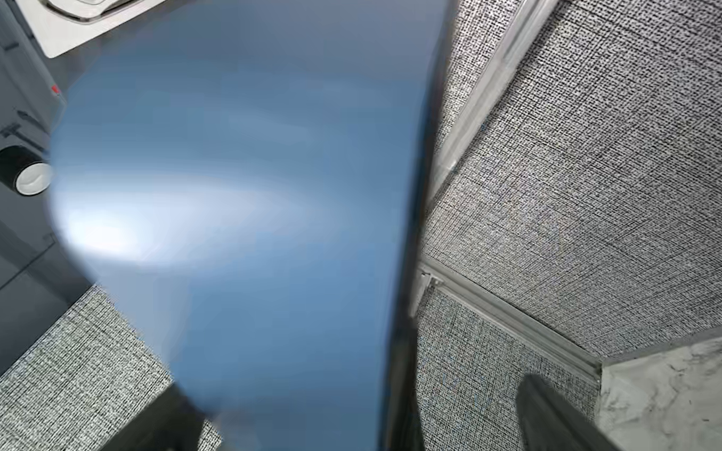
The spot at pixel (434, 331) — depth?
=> 82.5 centimeters
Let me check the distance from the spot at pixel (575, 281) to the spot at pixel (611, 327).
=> 12.3 centimeters
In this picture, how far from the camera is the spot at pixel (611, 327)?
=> 69.0 centimeters
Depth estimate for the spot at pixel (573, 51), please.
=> 39.9 centimeters
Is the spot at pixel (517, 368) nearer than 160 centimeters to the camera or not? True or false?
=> true
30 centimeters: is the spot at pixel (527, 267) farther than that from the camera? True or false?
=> true
